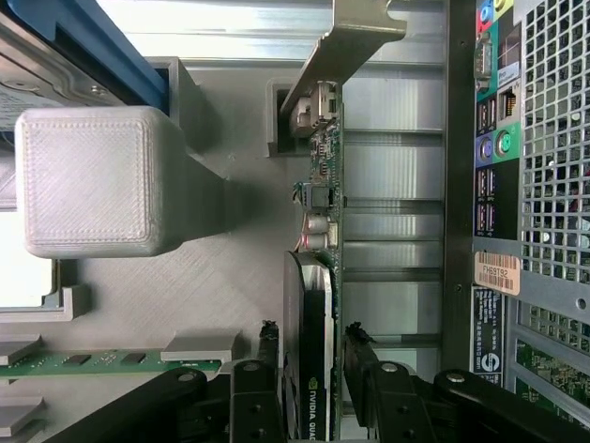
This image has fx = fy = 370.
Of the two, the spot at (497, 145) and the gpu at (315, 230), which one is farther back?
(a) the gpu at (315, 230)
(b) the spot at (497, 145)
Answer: (b) the spot at (497, 145)
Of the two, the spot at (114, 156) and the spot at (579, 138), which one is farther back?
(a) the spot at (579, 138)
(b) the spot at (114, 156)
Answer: (a) the spot at (579, 138)
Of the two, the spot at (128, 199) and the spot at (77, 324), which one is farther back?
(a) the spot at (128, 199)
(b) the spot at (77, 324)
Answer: (b) the spot at (77, 324)
